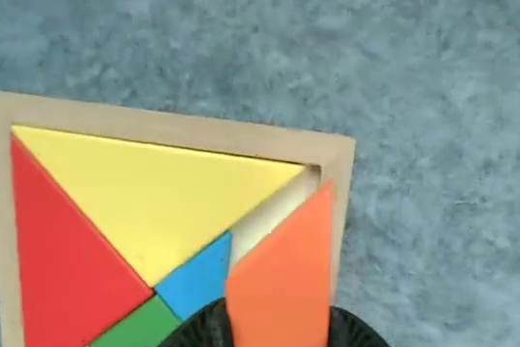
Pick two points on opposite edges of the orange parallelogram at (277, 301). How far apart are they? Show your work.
Physical size ≈ 2.8 cm
Opposite edges: (225, 300), (329, 302)
Size in the image = sqrt((329 - 225)^2 + (302 - 300)^2) = 104 px
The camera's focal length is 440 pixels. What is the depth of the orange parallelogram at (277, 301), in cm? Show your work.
Depth = focal length * physical size / size in the image = 440 * 2.8 / 104 = 11.8 cm
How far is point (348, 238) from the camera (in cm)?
15.5
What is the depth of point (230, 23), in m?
0.14
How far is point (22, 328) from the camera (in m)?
0.16
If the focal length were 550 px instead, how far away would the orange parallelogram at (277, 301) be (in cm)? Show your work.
Depth = focal length * physical size / size in the image = 550 * 2.8 / 104 = 14.8 cm
